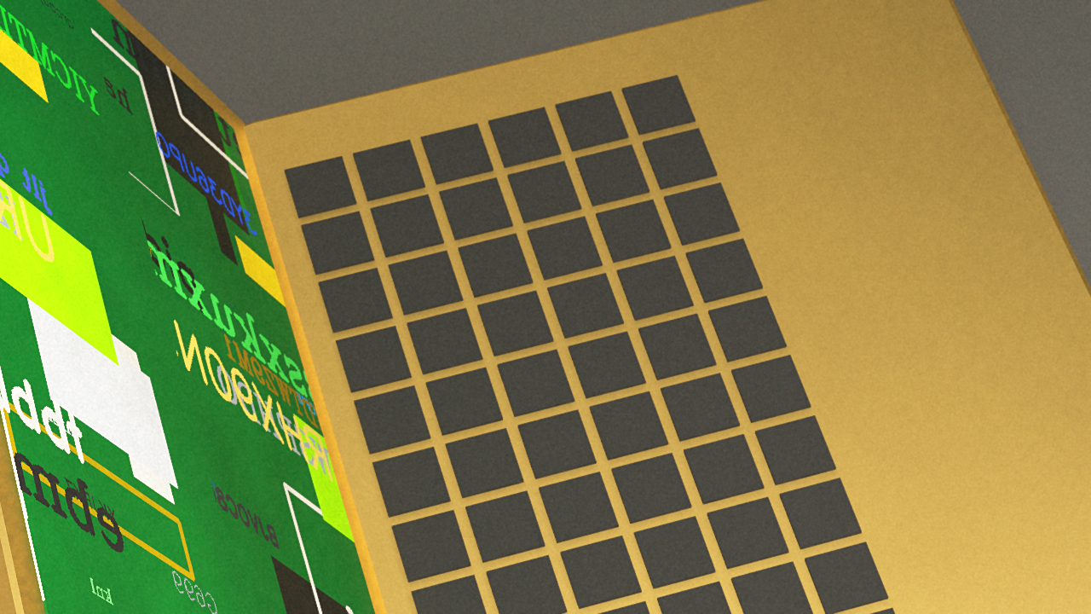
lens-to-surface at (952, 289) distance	29.5 inches
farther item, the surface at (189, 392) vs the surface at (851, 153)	The surface at (851, 153)
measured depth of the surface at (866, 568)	27.7 inches
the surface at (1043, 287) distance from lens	29.5 inches
